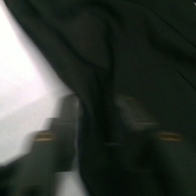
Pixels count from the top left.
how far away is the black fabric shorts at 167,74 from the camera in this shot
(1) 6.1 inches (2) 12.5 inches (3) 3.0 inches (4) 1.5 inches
1

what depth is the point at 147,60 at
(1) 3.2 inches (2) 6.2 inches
2

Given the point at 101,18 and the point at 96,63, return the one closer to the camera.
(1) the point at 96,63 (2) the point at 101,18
1

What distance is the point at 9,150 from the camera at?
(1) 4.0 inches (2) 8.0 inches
1

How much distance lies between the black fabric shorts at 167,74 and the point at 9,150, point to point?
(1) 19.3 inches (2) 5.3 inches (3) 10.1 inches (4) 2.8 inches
2

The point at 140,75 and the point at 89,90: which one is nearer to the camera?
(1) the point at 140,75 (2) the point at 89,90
2

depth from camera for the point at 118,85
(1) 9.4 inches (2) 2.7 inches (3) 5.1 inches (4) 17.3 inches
3

